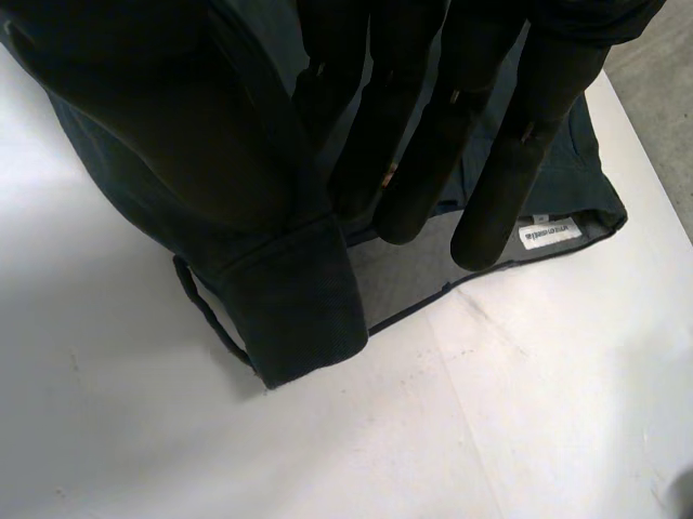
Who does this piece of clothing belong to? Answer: Can't tell from the photo.
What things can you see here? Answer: I can see a dark garment with a white label inside it, black robot fingers, a white tabletop and a bit of grey floor.
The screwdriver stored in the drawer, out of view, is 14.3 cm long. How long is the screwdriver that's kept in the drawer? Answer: The screwdriver in the drawer is 14.3 cm long.
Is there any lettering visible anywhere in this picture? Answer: Yes, there is some small lettering, though it is hard to read.
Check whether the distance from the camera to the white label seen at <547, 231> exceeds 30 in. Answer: Nope
